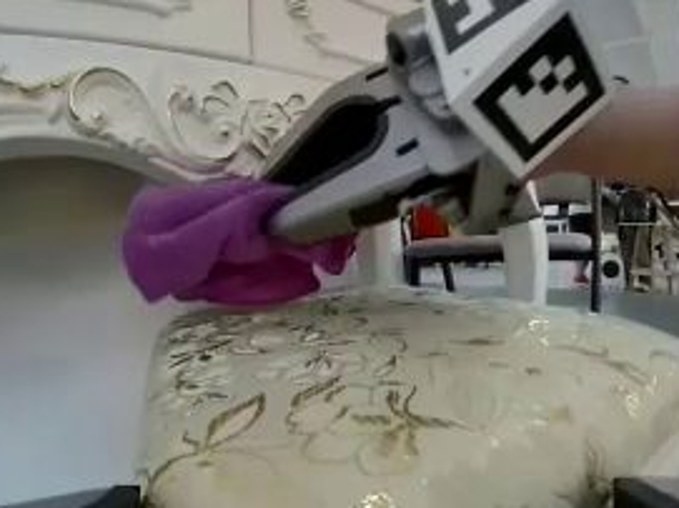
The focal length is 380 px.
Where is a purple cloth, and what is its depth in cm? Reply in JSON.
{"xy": [191, 241], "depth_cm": 19.0}
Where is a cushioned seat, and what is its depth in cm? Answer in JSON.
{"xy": [357, 464], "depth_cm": 8.9}
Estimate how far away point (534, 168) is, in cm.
17.8
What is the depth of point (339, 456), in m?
0.092
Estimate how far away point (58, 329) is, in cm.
45.7
